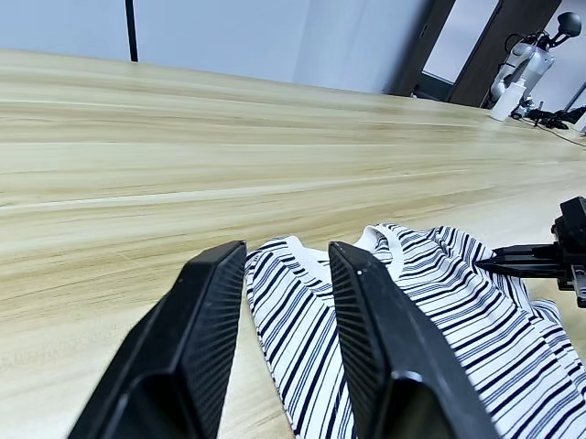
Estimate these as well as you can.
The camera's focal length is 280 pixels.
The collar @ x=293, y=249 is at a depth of 0.29 m.
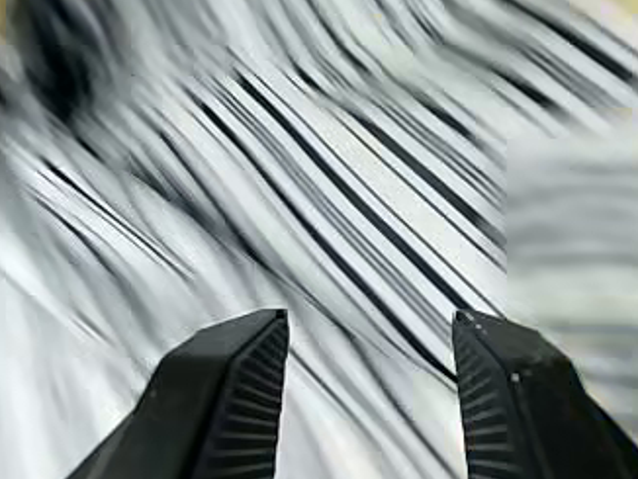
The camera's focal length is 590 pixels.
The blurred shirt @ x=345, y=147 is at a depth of 0.19 m.
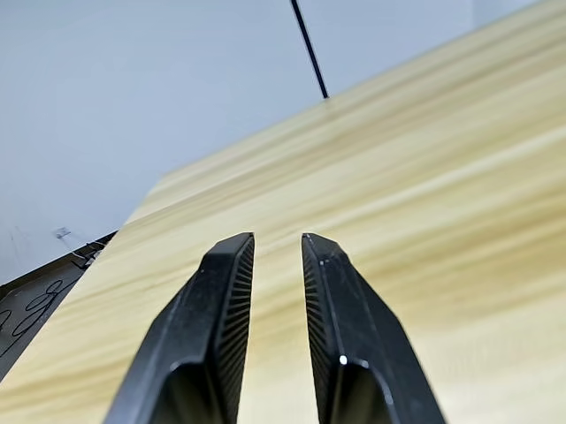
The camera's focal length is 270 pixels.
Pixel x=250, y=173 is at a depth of 0.52 m.
